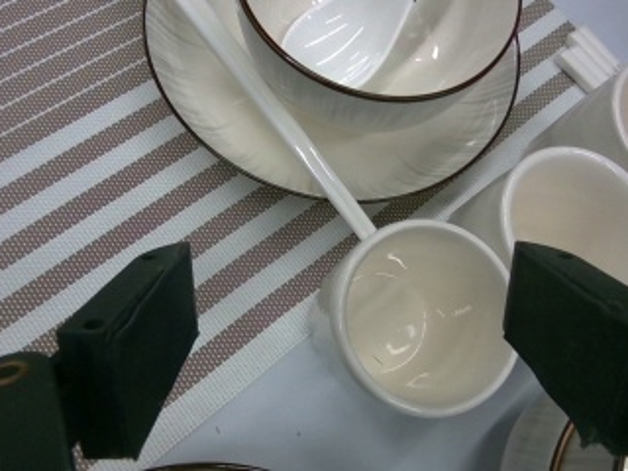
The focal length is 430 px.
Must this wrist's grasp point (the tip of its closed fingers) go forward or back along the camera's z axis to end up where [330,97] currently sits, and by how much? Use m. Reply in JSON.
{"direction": "forward", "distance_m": 0.040}

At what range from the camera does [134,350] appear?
71mm

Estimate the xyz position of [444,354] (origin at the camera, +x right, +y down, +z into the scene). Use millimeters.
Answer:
(53, 48, 171)

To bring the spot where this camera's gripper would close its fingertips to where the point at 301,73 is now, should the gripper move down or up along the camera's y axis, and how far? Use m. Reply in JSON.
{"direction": "up", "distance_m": 0.064}

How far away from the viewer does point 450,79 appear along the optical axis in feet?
0.641

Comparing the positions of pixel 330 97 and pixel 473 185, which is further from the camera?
pixel 473 185

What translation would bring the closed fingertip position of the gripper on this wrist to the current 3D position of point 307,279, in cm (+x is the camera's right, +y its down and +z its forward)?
(-1.4, 1.3, 8.7)

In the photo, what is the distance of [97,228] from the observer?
19.4cm

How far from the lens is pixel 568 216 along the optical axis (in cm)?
17.9

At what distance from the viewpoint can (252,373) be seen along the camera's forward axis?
18.7 centimetres

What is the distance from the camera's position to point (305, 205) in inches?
8.25

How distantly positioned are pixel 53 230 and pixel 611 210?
234 mm

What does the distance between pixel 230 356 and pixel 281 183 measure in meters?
0.079

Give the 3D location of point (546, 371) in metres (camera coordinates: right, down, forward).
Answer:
(0.047, 0.027, 0.084)

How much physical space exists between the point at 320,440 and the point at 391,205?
0.377ft

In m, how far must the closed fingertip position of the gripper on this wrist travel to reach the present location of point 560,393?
0.054

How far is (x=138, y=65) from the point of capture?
0.217m

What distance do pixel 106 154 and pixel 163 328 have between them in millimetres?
150

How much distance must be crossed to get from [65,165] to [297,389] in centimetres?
14.8

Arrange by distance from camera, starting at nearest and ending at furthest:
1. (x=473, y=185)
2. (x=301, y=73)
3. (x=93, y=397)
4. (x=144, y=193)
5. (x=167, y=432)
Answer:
(x=93, y=397) < (x=301, y=73) < (x=167, y=432) < (x=144, y=193) < (x=473, y=185)

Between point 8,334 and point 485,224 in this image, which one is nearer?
point 485,224

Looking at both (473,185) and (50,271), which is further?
(473,185)

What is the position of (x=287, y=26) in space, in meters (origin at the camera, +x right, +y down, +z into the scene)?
(-0.012, -0.096, 0.195)

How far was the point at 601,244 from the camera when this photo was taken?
170 millimetres

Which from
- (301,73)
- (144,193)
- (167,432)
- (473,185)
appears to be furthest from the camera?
(473,185)

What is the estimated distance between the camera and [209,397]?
182 millimetres

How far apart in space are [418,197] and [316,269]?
6.6 centimetres
